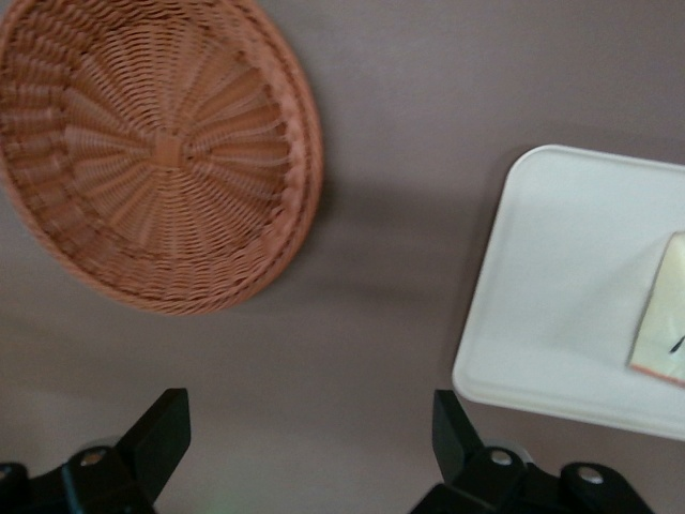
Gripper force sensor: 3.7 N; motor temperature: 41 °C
At what distance from the camera does the tray located at [557, 289] appear? Answer in a sentence. -> That's 0.403 metres.
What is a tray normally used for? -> Carrying or holding items
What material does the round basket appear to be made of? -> It appears to be made of woven wicker or a similar wicker-like material.
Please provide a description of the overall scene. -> A round, reddish-brown woven basket and a white tray with rounded corners rest on a plain greyish surface. A pale, flat-sided item with a dark mark lies on the tray and is partly outside the view. Two black gripper fingers extend into the view from the bottom edge.
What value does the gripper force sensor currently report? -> 3.7 N
Please report the left/right offset of the tray located at [557, 289] from the gripper. Tell me briefly. -> Looks like 0.220 metres right.
